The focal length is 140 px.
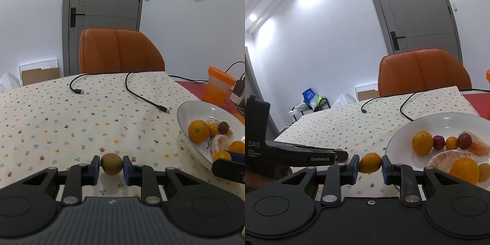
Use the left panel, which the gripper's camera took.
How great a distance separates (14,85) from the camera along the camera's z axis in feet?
3.525

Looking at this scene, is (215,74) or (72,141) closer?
(72,141)

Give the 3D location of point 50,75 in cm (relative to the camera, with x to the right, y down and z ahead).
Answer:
(-75.5, -50.5, 128.3)

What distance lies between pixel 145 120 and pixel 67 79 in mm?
256

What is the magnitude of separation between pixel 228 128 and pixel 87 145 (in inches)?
10.34

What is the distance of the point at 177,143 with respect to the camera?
22.1 centimetres

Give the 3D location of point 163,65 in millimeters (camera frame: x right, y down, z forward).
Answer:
(217, -296, 665)

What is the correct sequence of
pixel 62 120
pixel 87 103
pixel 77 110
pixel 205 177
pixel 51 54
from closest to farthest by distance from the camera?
1. pixel 205 177
2. pixel 62 120
3. pixel 77 110
4. pixel 87 103
5. pixel 51 54

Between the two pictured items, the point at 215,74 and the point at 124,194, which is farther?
the point at 215,74

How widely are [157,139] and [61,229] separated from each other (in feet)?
0.658

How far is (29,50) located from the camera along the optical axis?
1.080m

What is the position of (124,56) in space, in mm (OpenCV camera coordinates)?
(14, -301, 592)

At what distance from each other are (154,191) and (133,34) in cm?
68.9

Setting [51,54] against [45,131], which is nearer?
[45,131]

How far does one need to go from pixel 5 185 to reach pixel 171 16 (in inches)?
55.02

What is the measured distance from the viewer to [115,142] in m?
0.206

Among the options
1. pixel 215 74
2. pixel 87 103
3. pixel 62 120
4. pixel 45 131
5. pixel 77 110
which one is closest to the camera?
pixel 45 131

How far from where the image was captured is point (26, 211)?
0.041m

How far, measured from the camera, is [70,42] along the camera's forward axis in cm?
122.2

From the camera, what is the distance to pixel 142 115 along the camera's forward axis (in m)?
0.266

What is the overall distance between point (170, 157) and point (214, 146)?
83 millimetres

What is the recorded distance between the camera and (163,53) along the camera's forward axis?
3.795ft

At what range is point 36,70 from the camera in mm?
1194
